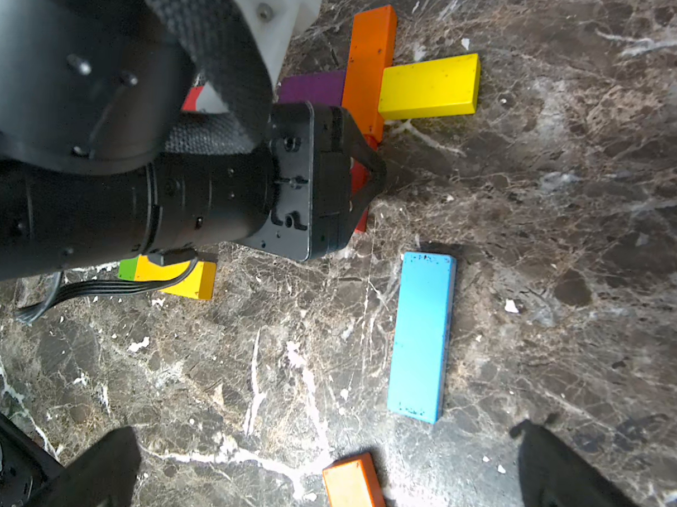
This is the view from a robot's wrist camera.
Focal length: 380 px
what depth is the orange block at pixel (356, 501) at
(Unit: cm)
Approximately 22 cm.
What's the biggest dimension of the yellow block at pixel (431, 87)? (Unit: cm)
Approximately 6 cm.
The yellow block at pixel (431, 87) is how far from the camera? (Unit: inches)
Approximately 9 in.
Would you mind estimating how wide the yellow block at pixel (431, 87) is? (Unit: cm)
Approximately 3 cm.
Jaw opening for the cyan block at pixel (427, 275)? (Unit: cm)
Approximately 3 cm.
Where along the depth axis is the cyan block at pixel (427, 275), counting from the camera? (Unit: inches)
Approximately 9 in.
